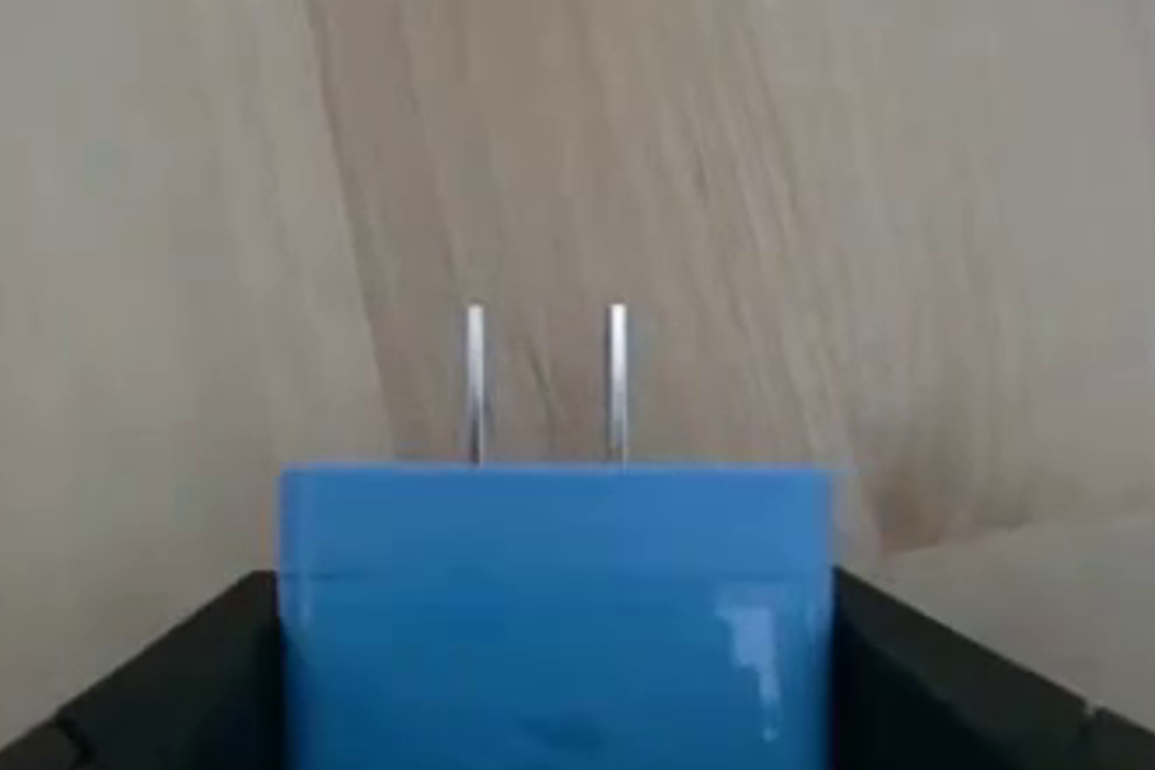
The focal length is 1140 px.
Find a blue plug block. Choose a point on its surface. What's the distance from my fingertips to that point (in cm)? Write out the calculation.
Where the fingertips would meet: at (555, 621), depth ≈ 10.9 cm
Blue plug block: at (561, 614), depth ≈ 9.0 cm
Ahead = object depth - fingertip depth = 9.0 - 10.9 = -1.9 cm
Right of the fingertips ≈ -0.1 cm
Down from the fingertips ≈ -0.4 cm
Straight-line distance = √(ahead² + right² + down²) = √((-1.9)² + (-0.1)² + (-0.4)²) = 1.9 cm
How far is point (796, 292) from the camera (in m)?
0.118
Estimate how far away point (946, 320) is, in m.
0.117
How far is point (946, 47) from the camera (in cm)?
12.0
